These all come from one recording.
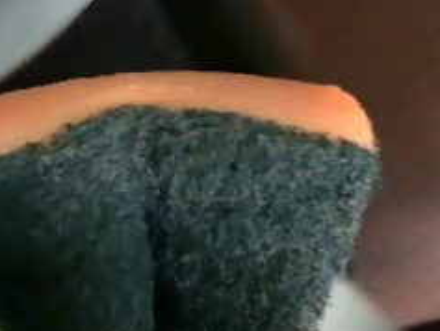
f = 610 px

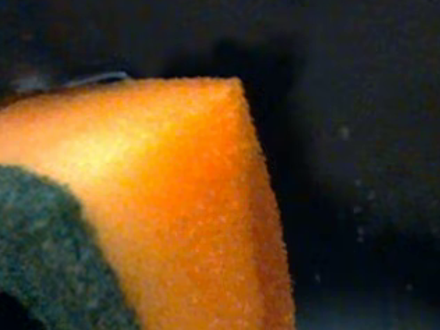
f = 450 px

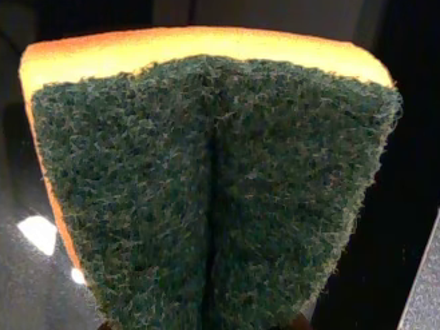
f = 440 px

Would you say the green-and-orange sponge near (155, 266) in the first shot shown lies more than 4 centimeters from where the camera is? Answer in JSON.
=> {"value": true}
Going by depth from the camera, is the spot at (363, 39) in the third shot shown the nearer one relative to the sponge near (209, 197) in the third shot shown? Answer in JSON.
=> {"value": false}
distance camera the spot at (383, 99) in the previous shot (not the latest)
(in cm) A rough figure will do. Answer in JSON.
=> {"value_cm": 9}
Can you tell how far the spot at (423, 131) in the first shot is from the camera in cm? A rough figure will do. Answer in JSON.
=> {"value_cm": 23}
